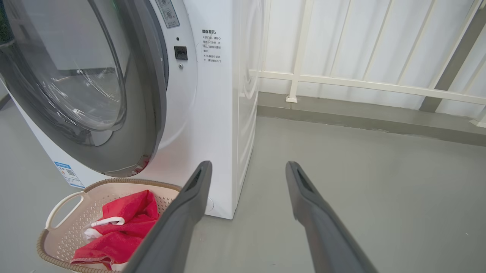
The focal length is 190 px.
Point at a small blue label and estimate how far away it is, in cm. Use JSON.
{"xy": [68, 174], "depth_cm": 61.4}
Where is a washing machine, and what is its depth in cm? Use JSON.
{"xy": [216, 113], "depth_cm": 36.5}
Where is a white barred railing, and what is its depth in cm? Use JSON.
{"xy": [341, 83], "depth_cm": 112.7}
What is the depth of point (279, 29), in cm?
109.0
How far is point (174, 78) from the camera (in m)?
0.36
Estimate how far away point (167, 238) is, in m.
0.06
